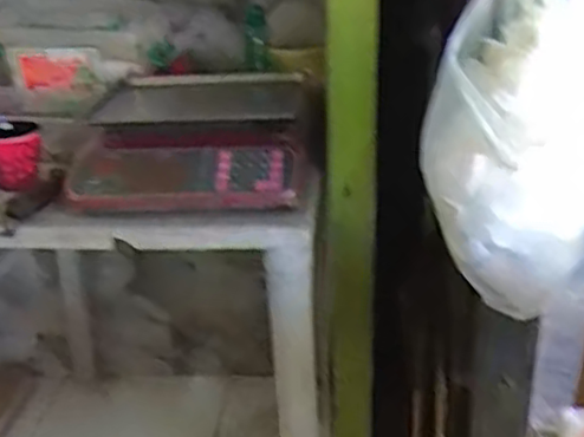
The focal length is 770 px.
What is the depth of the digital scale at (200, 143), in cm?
118.4
